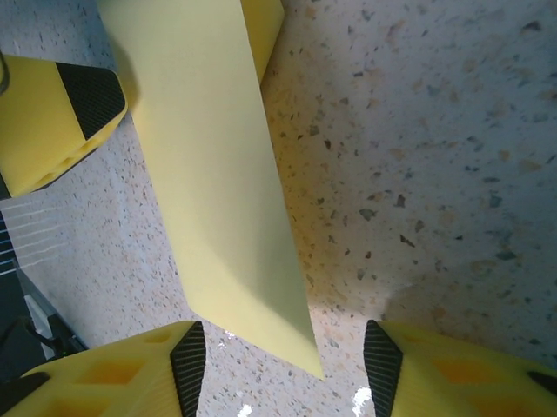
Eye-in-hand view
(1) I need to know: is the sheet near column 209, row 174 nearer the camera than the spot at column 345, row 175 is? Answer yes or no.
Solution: no
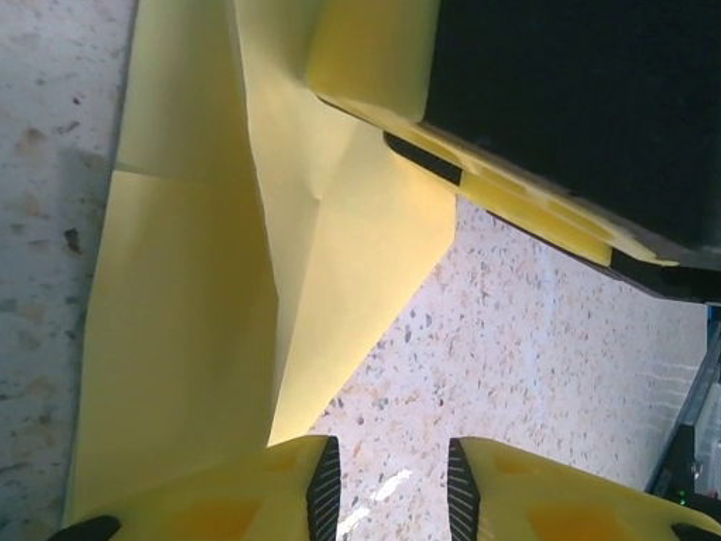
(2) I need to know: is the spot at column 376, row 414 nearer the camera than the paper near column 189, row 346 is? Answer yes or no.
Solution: no
